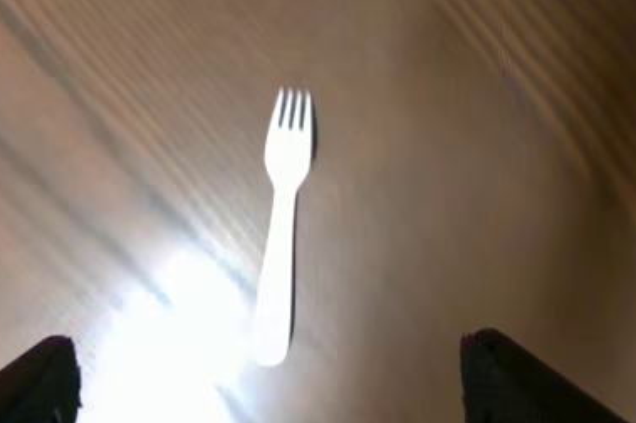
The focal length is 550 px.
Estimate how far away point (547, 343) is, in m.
0.316
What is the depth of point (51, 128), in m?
0.334
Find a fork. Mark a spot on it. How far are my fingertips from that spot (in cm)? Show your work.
Where the fingertips would meet: pixel (283, 358), depth: about 9.5 cm
Fork: pixel (289, 145), depth: about 31.1 cm
Ahead = object depth - fingertip depth = 31.1 - 9.5 = 21.6 cm
Right of the fingertips: about 0.1 cm
Down from the fingertips: about -4.5 cm
Total distance = sqrt(ahead^2 + right^2 + down^2) = sqrt(21.6^2 + 0.1^2 + (-4.5)^2) = 22.1 cm
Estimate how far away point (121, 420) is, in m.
0.345
